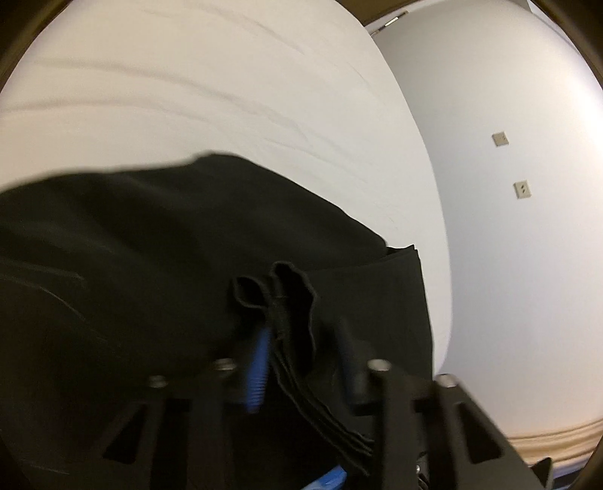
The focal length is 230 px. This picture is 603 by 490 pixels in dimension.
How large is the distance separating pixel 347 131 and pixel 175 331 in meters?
0.27

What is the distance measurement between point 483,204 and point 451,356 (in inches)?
30.70

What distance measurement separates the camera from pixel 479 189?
947mm

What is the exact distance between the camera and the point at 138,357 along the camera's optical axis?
8.0cm

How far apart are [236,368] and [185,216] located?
7.6 cm

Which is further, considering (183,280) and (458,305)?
(458,305)

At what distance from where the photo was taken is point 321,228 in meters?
0.17

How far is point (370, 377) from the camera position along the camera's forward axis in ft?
0.24

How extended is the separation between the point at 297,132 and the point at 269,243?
119 mm

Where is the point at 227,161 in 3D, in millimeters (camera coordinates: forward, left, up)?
(132, 47, 61)

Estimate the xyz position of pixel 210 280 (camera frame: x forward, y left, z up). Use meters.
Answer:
(0.110, 0.046, -0.011)

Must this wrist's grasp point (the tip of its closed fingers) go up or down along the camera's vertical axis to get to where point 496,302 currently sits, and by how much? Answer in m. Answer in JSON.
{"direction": "down", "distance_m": 0.159}

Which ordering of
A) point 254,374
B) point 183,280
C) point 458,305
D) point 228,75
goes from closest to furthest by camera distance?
1. point 254,374
2. point 183,280
3. point 228,75
4. point 458,305

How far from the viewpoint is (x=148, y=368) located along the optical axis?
8.1cm

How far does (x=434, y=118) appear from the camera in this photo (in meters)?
1.19

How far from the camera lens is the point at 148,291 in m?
0.09

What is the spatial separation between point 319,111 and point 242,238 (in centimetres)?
18.7

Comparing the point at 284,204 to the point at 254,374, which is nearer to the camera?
the point at 254,374

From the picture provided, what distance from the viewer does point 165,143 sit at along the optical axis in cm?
11.3

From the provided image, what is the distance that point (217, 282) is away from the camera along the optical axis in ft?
0.37

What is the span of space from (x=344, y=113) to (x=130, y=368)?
32.8 cm

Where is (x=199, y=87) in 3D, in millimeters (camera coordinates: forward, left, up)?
(130, 79, 132)

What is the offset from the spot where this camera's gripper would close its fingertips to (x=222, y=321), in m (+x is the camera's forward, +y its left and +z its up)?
(-0.021, 0.040, 0.003)

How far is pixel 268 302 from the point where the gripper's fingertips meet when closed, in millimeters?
23

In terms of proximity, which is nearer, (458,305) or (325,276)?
(325,276)

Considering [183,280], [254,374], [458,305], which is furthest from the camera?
[458,305]

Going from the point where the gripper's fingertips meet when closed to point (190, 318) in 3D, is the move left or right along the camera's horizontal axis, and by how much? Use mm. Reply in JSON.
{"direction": "left", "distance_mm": 53}
